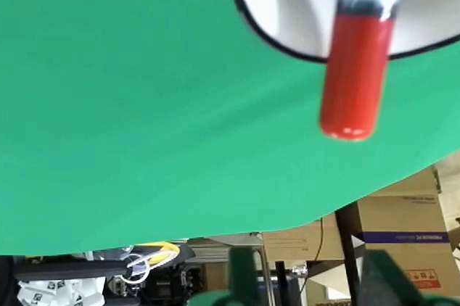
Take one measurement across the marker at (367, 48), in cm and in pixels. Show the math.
True size ≈ 1.6 cm
Opposite edges: (331, 43), (389, 52)
Apparent size = sqrt((389 - 331)^2 + (52 - 43)^2) = 59 px
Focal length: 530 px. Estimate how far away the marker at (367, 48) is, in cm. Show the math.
Depth = focal length * true size / apparent size = 530 * 1.6 / 59 = 14.4 cm
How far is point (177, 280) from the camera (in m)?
4.079
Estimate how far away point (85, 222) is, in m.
0.545
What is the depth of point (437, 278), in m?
2.606
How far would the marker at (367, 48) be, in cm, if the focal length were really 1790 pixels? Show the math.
Depth = focal length * true size / apparent size = 1790 * 1.6 / 59 = 48.5 cm
